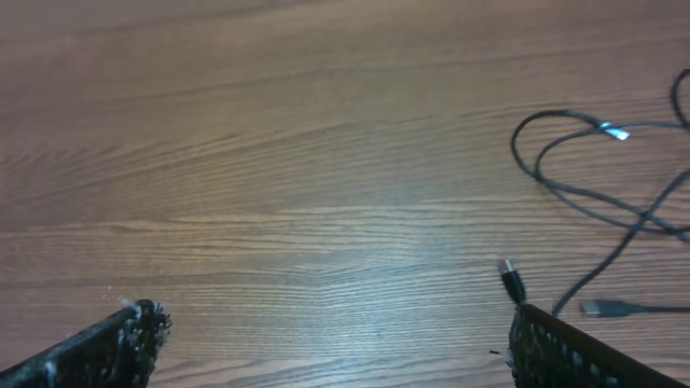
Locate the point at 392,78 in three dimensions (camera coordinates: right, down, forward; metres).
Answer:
(0.071, -0.159, 0.486)

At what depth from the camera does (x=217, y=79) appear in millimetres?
534

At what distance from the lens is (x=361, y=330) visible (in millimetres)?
354

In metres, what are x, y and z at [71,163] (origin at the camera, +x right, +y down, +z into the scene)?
(-0.394, -0.042, 0.505)

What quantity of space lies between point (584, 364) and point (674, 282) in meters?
0.381

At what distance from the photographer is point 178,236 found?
429mm

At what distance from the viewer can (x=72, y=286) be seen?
42.2 cm

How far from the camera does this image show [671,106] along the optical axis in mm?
408

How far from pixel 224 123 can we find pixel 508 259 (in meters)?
0.401

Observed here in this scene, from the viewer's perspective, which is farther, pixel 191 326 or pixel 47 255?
pixel 47 255

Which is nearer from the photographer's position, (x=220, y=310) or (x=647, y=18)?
(x=220, y=310)

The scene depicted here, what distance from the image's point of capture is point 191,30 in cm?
59.4

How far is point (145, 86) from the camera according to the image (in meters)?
0.552

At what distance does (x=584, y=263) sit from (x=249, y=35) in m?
0.558

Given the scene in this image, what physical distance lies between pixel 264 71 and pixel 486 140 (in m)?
0.332

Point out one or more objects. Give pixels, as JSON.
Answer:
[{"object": "cables", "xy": [588, 194]}]

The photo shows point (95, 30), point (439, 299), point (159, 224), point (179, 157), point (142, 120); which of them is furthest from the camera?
point (95, 30)

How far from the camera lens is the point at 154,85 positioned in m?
0.548
